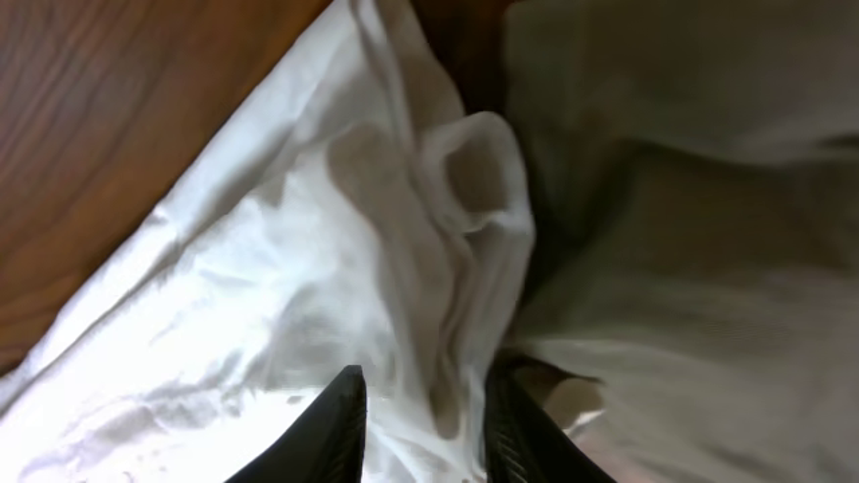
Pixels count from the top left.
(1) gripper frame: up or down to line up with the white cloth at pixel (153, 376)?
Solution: down
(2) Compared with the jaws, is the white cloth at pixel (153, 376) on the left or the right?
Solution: left
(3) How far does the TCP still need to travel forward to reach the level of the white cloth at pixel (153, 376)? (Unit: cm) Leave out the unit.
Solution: 8.3
